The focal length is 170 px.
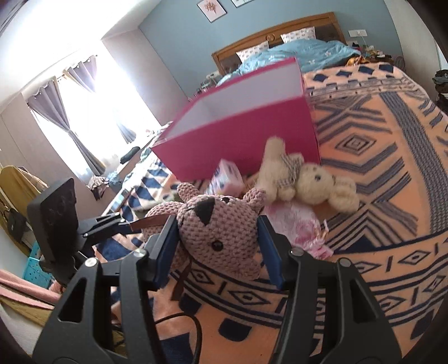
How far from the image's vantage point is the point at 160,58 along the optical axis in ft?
7.981

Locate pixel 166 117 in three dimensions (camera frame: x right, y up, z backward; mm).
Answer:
(-819, 962, -2619)

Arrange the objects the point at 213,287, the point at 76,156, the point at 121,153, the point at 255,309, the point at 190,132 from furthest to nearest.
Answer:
the point at 121,153, the point at 76,156, the point at 190,132, the point at 213,287, the point at 255,309

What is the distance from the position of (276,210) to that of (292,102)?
0.115 metres

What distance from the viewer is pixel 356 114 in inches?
8.53

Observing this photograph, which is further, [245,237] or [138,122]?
[138,122]

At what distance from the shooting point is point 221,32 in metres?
1.740

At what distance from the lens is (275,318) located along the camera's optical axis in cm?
10.9

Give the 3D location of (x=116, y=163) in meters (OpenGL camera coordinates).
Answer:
(-1.512, 0.188, -2.282)

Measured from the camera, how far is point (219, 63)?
208.3 centimetres

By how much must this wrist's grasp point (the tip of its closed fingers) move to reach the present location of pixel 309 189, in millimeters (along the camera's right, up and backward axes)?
(86, 24, -15)

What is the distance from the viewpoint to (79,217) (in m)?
1.560

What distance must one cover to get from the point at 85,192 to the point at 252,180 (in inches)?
86.46

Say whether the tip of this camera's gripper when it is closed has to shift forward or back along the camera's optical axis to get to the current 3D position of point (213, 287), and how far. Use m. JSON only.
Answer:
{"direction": "forward", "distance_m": 0.035}

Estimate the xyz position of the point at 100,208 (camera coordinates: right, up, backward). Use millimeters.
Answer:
(-1460, -414, -1786)

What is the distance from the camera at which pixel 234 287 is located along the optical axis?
0.153 m

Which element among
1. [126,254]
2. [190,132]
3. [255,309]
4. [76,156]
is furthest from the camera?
[76,156]

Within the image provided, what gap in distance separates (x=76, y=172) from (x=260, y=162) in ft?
8.388

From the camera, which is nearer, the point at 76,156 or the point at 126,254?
the point at 126,254

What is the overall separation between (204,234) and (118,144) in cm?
272.1

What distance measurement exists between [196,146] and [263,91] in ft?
0.799

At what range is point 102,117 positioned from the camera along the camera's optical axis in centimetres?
204.6

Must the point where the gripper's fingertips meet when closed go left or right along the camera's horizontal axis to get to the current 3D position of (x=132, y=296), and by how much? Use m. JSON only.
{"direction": "left", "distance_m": 0.033}

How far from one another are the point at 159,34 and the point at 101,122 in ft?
5.749

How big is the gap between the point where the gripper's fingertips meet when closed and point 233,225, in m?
0.033

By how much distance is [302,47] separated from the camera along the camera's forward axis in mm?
1150

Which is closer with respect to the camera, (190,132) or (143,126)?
(190,132)
